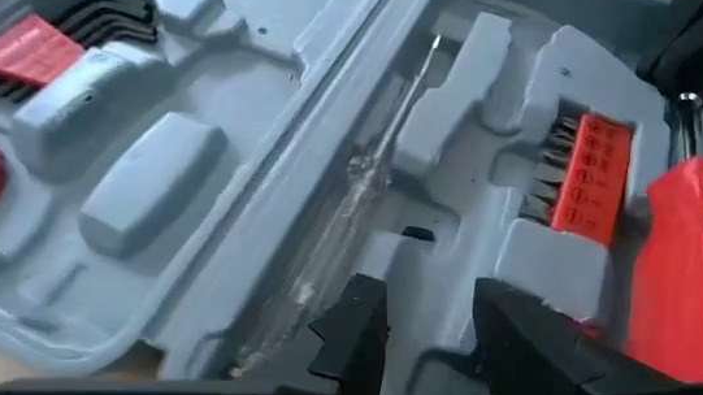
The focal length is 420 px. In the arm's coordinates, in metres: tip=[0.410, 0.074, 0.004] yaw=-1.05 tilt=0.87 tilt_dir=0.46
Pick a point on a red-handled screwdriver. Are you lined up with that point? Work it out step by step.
Red-handled screwdriver: pixel (685, 278)
Where the gripper would land if it went straight down: (427, 302)
Gap right in the picture ≈ 0.061 m
Gap up in the picture ≈ 0.000 m
Picture right, in the arm's axes = (cos(yaw), sin(yaw)) = (cos(-1.05), sin(-1.05)) = (0.498, -0.867)
Picture up, in the arm's axes = (-sin(yaw), cos(yaw)) = (0.867, 0.498)
Move = gap right * picture right + gap up * picture up = 0.061 * (0.498, -0.867) + 0.000 * (0.867, 0.498) = (0.030, -0.053) m
Target = tip + move = (0.410, 0.074) + (0.030, -0.053) = (0.440, 0.021) m
Distance to move = sqrt(0.030^2 + (-0.053)^2) = 0.061 m
Lined up (within 0.02 m)? 0.061 >= 0.02, so no
